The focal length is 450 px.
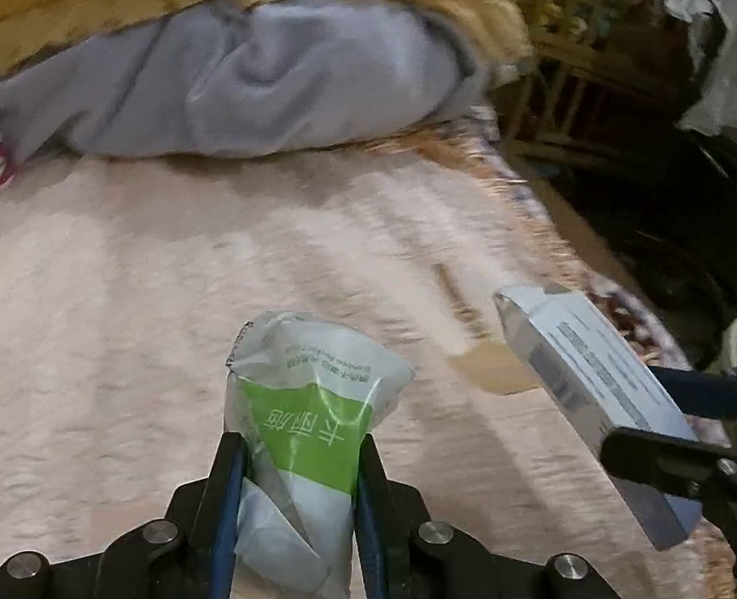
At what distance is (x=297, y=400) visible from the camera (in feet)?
0.350

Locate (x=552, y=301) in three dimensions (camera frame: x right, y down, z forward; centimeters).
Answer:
(7.6, 0.0, 17.6)

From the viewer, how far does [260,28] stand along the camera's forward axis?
0.898 feet

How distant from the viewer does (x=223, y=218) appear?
0.317 m

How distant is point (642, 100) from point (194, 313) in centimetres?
138.2

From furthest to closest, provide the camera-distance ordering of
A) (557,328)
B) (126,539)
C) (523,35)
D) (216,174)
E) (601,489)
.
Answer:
(523,35) → (216,174) → (601,489) → (557,328) → (126,539)

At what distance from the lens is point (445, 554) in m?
0.071

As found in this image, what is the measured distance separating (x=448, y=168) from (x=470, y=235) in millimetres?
79

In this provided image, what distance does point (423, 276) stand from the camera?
11.69 inches

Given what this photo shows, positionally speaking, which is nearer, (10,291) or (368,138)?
(10,291)

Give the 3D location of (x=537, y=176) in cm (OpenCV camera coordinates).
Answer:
(18.4, -13.2, 45.3)

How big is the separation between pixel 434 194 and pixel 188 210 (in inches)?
7.54

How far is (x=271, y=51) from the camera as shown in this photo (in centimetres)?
27.9

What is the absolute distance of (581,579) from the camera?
63 millimetres

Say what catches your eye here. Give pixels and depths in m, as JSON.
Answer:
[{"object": "crumpled green-and-white plastic wrapper", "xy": [314, 427], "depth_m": 0.102}]

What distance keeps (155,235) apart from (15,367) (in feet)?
0.451

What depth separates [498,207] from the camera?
0.347 m

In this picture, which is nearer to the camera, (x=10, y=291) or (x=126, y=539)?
(x=126, y=539)
